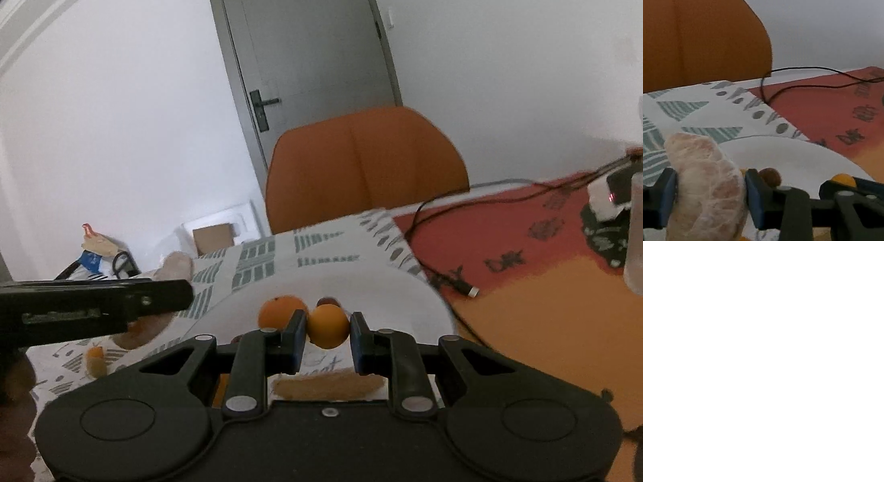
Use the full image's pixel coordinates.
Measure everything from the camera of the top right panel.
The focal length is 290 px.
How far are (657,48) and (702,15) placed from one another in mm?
158

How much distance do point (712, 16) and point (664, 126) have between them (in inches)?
18.09

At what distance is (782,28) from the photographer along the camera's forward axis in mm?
1072

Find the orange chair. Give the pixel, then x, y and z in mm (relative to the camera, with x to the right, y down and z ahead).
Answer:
(682, 36), at (-203, -216, 688)

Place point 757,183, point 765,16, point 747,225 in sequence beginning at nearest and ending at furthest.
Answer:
1. point 757,183
2. point 747,225
3. point 765,16

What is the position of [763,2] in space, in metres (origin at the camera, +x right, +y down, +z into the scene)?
(0.014, -0.484, 1.110)

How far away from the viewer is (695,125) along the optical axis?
0.368 meters

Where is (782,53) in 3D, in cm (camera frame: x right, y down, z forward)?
(7.8, -26.3, 110.9)

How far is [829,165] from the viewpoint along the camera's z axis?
0.296 meters

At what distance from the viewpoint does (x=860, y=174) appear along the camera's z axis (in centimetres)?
27.8

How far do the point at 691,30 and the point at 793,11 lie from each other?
0.463 meters

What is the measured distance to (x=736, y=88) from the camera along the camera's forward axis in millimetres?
476

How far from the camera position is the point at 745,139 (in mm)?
299

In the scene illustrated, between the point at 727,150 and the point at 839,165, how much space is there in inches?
4.66

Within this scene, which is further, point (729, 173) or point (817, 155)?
point (817, 155)

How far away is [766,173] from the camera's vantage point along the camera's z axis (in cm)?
27.5

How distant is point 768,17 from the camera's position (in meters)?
1.118

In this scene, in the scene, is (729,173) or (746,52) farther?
(746,52)
